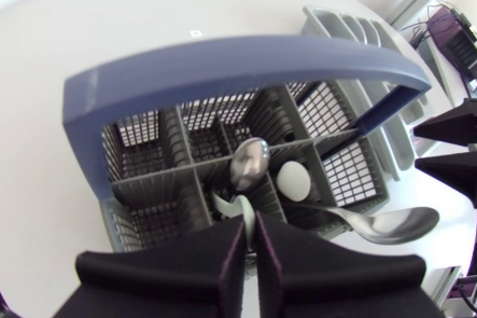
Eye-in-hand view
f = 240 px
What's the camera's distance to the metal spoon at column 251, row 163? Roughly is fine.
Depth: 16 centimeters.
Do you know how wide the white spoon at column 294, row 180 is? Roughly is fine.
Somewhere near 3 centimeters.
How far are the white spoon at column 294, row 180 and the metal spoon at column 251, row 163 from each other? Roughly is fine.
It comes to 3 centimeters.
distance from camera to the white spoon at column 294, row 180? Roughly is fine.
17 centimeters, roughly.
